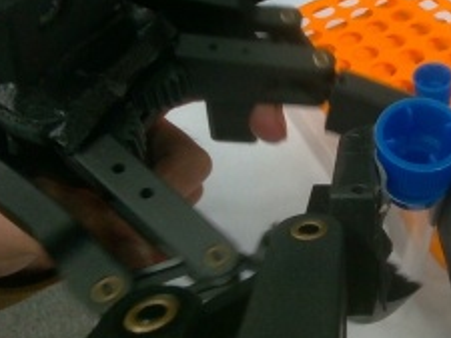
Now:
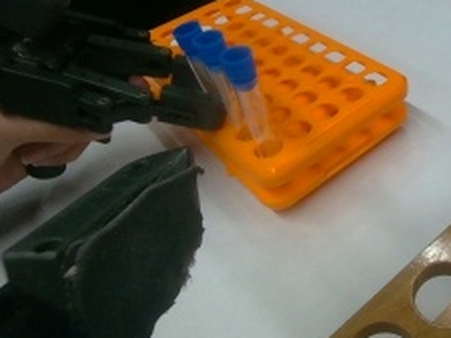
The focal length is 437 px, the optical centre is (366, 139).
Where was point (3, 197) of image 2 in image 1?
hidden
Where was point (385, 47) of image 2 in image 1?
out of view
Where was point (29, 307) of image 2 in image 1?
on the gripper
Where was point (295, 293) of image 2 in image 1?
out of view
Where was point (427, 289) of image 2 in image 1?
out of view
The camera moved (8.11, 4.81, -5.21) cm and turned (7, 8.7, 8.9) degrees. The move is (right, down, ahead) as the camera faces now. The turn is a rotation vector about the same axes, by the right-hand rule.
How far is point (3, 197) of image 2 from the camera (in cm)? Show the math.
Match in image 1: hidden, so can't triangulate
Depth by eye ≈ 33.2 cm
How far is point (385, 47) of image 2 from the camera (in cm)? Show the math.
Match in image 1: out of view, so can't triangulate
Depth by eye ≈ 42.1 cm
